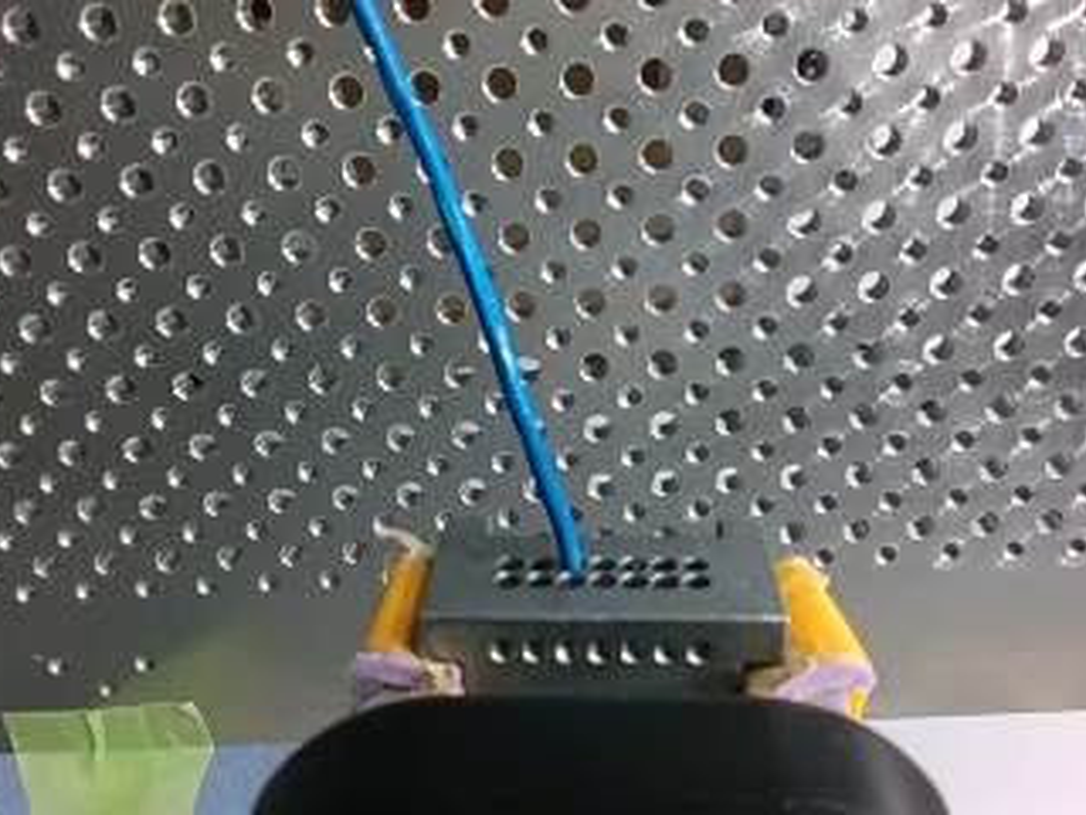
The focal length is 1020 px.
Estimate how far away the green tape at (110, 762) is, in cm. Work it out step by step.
True size ≈ 6.8 cm
Opposite edges: (18, 758), (208, 758)
Size in the image = 208 - 18 = 190 px
Distance from the camera = focal length · true size / size in the image = 1020 · 6.8 / 190 = 36.5 cm
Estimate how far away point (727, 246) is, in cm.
28.4
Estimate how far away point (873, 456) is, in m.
0.313
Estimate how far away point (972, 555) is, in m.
0.329
